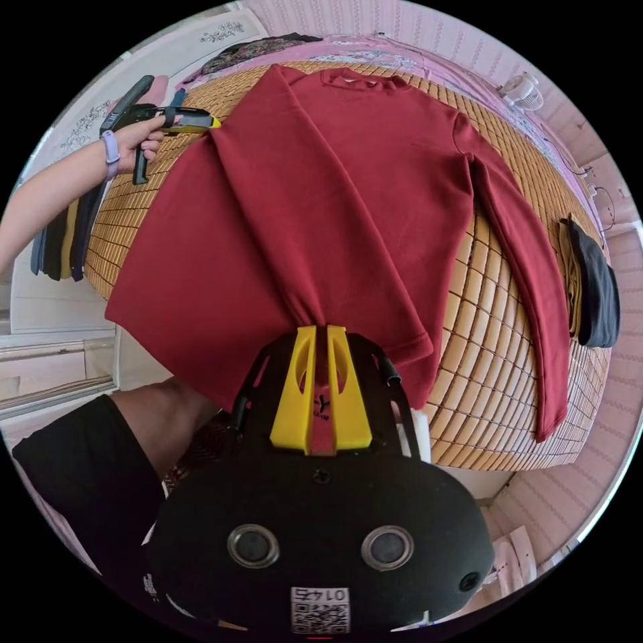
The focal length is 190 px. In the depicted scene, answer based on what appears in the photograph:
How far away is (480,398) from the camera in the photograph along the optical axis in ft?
0.594

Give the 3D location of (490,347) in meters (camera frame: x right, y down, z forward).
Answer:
(0.209, 0.024, 0.178)

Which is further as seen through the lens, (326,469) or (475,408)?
(475,408)

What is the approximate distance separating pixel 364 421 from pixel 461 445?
0.804 ft

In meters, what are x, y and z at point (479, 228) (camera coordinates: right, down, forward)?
(0.204, -0.131, 0.173)

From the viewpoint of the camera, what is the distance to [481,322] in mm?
179

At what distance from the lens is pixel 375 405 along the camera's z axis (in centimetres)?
7.0

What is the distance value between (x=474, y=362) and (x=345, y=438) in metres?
0.213

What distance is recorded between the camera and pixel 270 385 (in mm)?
78

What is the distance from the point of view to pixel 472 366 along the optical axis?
7.15 inches

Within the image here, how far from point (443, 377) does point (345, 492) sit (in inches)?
7.77

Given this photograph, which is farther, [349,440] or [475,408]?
[475,408]

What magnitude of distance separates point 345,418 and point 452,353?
0.182 meters

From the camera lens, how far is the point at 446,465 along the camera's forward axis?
18.9cm

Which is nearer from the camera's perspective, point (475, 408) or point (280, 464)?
point (280, 464)

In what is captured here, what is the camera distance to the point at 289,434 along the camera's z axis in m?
0.060

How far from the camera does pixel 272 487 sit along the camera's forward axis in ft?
0.132
